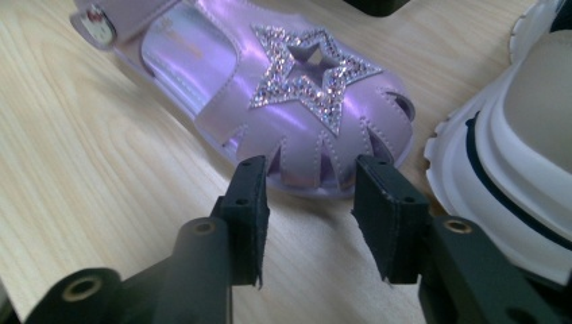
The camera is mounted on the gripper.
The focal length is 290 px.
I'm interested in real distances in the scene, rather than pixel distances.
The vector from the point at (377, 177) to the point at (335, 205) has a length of 5.2 cm.
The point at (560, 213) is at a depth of 8.9 cm.
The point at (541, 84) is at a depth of 9.5 cm.
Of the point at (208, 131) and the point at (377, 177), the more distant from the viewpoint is the point at (208, 131).
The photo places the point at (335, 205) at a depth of 13.1 cm.
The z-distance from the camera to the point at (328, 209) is 13.0 cm.
